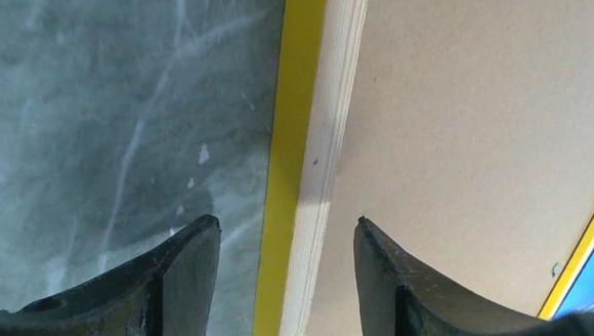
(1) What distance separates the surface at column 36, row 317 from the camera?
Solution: 6.5 cm
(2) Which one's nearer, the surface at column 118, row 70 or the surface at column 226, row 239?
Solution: the surface at column 118, row 70
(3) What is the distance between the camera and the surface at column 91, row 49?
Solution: 11.1 cm
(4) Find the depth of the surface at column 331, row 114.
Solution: 14.3 cm
